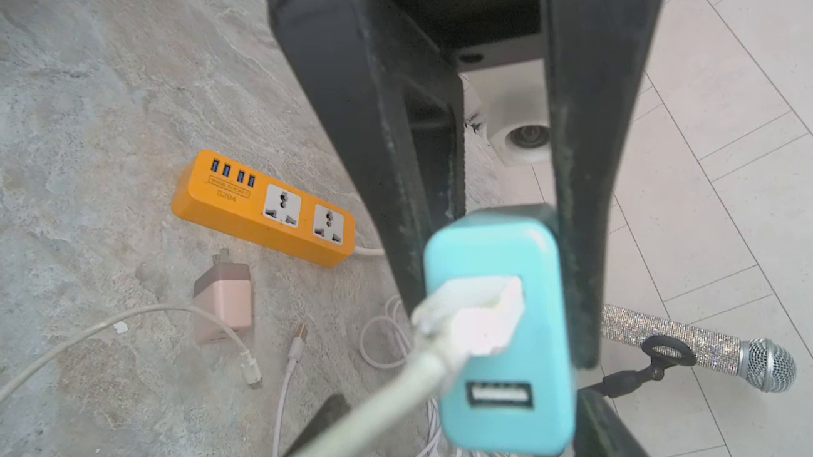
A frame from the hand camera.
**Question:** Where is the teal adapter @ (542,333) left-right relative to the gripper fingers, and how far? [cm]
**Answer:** Close to 1.3 centimetres right.

